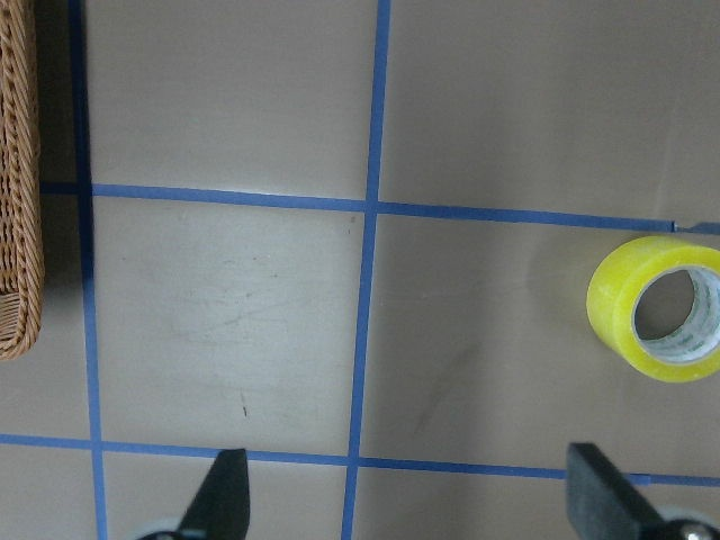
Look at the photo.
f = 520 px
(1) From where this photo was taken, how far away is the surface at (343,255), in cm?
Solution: About 44.3 cm
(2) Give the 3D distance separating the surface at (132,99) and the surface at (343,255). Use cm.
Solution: About 21.0 cm
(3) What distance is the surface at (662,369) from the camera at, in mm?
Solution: About 414 mm
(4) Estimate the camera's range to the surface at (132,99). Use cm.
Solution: About 41.5 cm
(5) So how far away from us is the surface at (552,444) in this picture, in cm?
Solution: About 48.2 cm
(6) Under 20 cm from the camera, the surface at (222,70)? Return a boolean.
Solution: False
